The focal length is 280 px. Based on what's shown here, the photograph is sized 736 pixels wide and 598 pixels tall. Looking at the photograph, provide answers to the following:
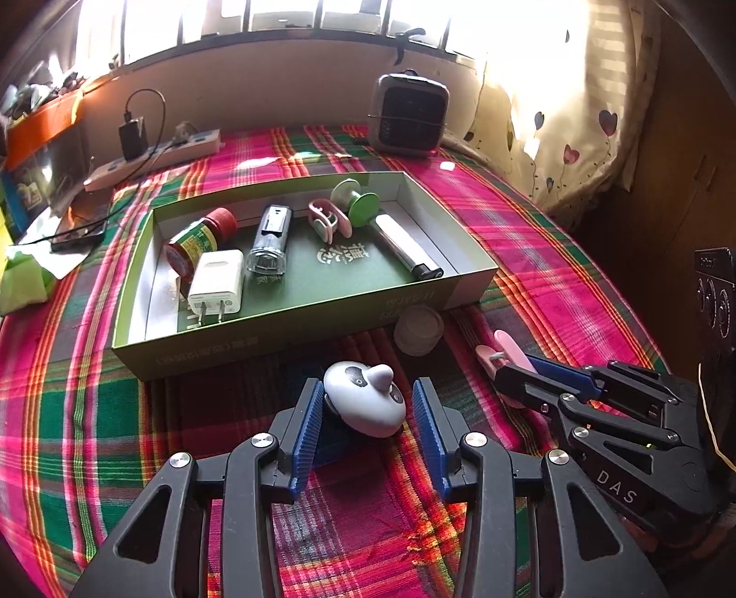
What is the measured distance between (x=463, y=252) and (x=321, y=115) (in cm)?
47.4

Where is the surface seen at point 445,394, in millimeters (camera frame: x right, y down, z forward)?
(45, 47, 154)

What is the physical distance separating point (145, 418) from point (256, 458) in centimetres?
10.5

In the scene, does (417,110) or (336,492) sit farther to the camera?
(417,110)

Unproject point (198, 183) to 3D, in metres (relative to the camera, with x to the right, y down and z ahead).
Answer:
(-0.199, -0.153, 0.267)

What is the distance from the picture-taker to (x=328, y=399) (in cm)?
12.0

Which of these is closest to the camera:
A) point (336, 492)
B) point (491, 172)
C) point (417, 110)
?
point (336, 492)

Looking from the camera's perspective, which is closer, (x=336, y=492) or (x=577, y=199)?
(x=336, y=492)

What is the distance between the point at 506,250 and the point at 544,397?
0.613 ft

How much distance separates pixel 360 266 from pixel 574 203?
620 millimetres

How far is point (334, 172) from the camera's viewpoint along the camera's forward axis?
318 mm

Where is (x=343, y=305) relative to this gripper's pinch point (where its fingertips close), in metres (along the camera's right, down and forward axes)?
(-0.012, -0.038, 0.014)

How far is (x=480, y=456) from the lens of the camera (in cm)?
7.0

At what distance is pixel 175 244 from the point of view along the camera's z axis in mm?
155

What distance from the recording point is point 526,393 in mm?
123

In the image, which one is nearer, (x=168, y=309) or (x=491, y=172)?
(x=168, y=309)

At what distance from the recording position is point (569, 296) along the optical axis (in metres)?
0.23

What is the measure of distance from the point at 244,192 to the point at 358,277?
0.406 ft

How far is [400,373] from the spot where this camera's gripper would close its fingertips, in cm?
3.5

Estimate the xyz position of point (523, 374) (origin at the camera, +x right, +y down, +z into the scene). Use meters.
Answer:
(0.083, 0.033, 0.132)

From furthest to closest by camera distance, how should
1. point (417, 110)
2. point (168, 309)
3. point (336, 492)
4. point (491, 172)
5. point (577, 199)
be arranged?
1. point (577, 199)
2. point (491, 172)
3. point (417, 110)
4. point (168, 309)
5. point (336, 492)

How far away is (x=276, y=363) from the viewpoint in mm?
151

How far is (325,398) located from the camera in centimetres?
12.1

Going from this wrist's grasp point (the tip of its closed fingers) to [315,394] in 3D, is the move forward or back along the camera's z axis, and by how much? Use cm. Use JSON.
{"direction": "back", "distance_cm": 2.4}

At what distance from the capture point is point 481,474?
2.48 inches

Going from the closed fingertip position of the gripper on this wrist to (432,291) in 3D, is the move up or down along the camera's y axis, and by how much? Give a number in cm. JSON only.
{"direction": "up", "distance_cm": 4.7}

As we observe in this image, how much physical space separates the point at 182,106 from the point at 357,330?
0.58 metres
